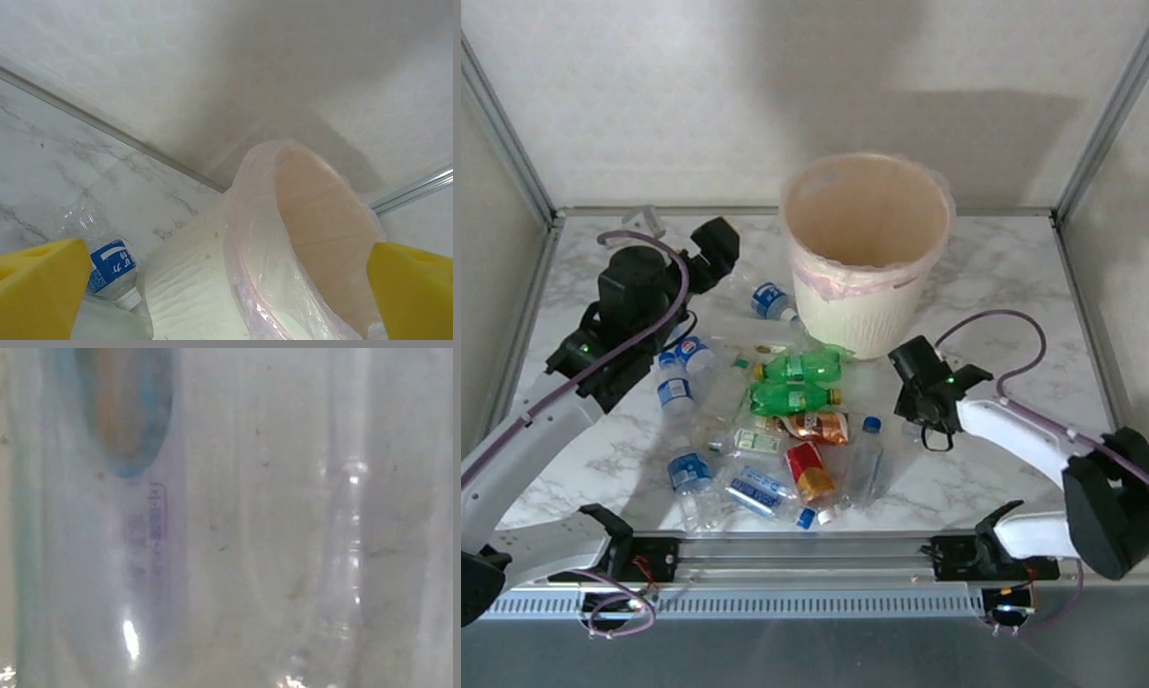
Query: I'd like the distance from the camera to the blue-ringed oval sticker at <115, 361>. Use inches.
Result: 5.4 inches
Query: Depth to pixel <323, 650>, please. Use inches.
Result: 5.0 inches
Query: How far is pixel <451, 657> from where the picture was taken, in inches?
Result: 4.8 inches
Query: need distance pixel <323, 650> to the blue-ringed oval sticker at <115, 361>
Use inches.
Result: 3.3 inches
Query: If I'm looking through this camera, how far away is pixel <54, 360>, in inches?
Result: 5.5 inches
